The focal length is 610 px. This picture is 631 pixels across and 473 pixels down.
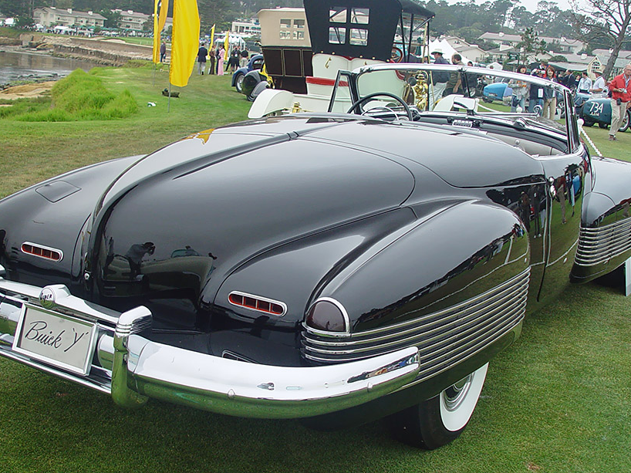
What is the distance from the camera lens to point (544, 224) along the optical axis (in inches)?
114

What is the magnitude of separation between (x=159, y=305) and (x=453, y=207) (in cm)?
112

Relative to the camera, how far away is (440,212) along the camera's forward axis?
7.29 ft

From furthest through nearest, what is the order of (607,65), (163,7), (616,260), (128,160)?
(607,65), (163,7), (616,260), (128,160)

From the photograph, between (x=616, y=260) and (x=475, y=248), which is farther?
(x=616, y=260)

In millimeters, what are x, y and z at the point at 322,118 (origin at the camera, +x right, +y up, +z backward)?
(37, 607, -3136)

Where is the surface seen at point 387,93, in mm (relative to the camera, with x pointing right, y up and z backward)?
(450, 892, -3822)

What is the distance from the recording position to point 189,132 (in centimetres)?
1051

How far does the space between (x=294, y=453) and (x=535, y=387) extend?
131 cm

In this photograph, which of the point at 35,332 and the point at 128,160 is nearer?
the point at 35,332

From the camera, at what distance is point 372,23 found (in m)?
11.1

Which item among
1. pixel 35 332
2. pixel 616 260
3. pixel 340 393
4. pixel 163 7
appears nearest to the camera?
pixel 340 393

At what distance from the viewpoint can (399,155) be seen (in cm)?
249

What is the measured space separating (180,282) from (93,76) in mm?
23550

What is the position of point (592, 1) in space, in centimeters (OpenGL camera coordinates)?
(1879, 1595, -4175)

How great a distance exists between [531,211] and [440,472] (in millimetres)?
1234

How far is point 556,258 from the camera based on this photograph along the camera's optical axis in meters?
3.11

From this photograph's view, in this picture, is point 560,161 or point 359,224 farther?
point 560,161

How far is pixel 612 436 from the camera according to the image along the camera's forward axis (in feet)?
8.42

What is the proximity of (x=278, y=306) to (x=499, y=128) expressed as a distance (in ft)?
7.64

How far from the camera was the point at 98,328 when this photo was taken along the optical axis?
6.24 ft

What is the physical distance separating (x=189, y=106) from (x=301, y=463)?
1406cm

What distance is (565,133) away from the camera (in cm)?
365
